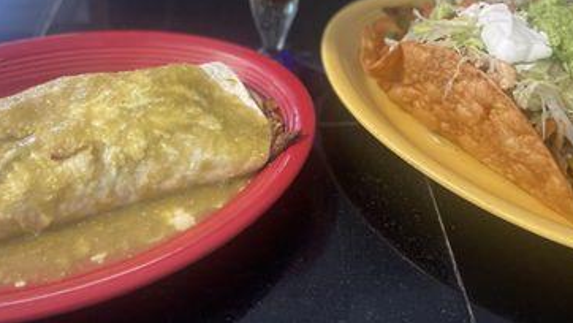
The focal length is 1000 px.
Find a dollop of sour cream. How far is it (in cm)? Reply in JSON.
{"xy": [508, 34], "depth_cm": 64.5}
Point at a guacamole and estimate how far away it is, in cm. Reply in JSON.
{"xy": [567, 32], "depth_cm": 65.1}
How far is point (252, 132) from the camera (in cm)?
58.7
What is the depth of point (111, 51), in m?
0.66
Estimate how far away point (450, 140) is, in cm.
64.2
